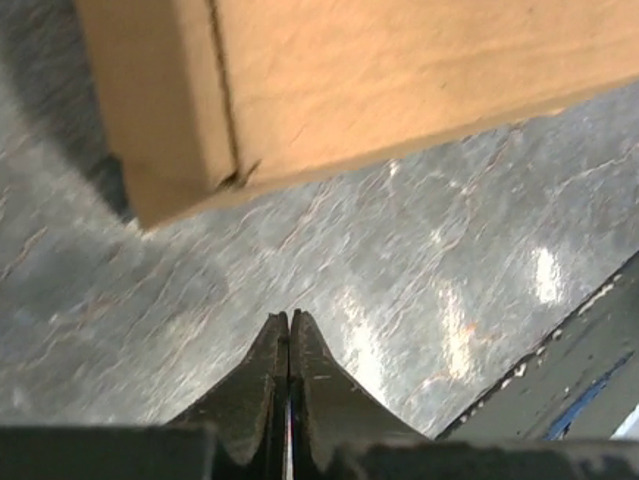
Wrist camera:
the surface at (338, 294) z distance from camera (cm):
19.0
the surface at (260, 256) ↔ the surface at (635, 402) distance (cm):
32.4
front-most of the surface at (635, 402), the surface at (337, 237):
surface at (337, 237)
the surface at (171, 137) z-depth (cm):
10.0
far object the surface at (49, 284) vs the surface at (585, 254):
surface at (585, 254)
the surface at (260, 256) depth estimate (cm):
16.6
